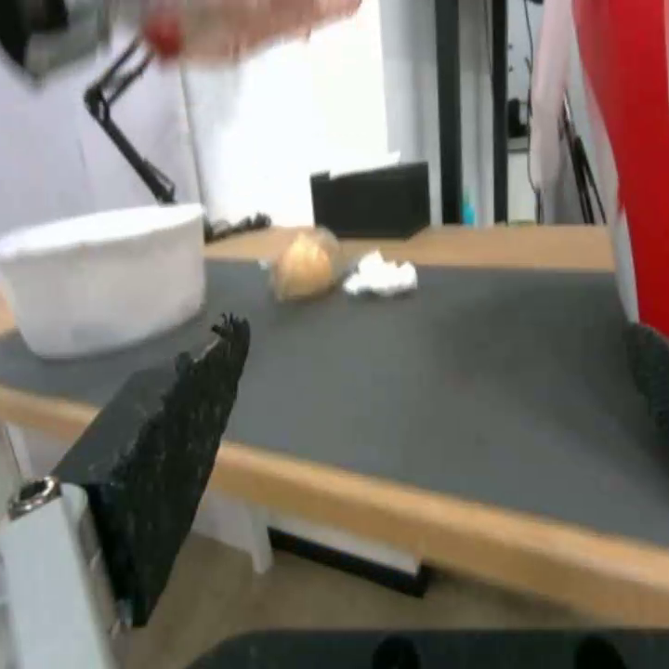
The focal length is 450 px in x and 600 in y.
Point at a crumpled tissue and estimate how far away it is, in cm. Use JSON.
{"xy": [380, 277], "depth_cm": 55.9}
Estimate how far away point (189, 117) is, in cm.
110.5
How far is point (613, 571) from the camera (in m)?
0.19
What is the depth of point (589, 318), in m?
0.42
